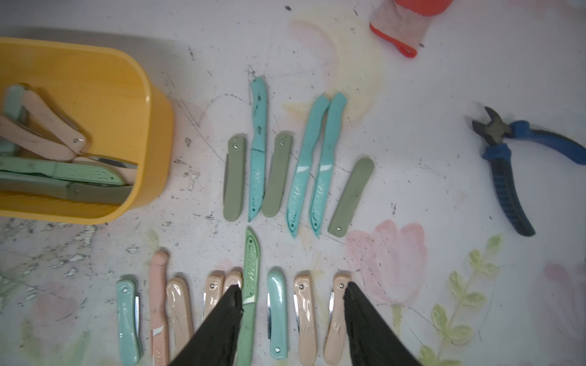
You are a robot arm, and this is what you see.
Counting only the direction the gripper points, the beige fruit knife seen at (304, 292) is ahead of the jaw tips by 10.5 cm.
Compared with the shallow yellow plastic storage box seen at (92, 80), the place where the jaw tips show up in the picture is lower.
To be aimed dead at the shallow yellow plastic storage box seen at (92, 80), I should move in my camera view up.
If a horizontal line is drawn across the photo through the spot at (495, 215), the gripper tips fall below it.
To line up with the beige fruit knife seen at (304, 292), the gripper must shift right.
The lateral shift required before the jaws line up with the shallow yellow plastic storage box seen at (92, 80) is 25.5 cm left.
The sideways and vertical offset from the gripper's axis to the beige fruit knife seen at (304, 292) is 1.6 cm right and 14.0 cm down.
